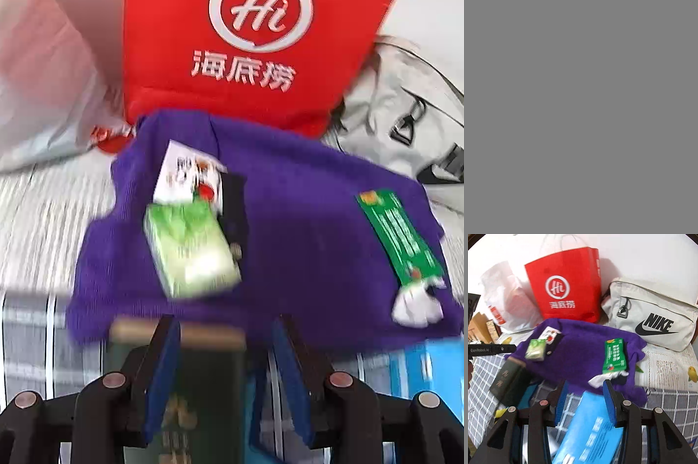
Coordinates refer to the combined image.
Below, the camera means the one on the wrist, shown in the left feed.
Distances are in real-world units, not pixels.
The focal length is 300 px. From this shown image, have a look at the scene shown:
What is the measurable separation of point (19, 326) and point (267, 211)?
9.32 inches

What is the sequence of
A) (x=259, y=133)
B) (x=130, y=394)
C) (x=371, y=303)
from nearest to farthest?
(x=130, y=394)
(x=371, y=303)
(x=259, y=133)

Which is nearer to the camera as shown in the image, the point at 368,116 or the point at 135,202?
the point at 135,202

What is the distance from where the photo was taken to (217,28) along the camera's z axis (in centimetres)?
21.6

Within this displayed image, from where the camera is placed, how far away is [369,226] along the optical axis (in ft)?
1.039

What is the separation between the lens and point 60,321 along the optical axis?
0.597ft

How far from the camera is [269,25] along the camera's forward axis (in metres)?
0.213

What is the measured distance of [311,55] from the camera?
24.0cm

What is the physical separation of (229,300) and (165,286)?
5.1 cm

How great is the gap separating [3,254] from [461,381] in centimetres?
41.2

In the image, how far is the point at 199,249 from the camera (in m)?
0.220

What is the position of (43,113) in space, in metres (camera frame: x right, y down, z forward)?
(-0.157, -0.102, 0.205)

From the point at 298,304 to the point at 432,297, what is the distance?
0.151m

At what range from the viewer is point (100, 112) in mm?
280

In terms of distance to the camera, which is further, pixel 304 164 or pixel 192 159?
pixel 304 164

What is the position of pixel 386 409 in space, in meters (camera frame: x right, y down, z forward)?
(0.043, 0.048, 0.065)

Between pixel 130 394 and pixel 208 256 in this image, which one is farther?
pixel 208 256

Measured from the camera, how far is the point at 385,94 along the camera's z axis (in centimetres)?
29.9

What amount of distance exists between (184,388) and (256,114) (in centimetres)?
26.5

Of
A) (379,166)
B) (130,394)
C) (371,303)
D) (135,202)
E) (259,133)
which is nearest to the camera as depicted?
(130,394)

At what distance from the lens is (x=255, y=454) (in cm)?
17.9

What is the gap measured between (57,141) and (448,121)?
0.439m

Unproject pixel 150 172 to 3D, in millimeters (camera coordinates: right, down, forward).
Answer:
(-70, -52, 250)
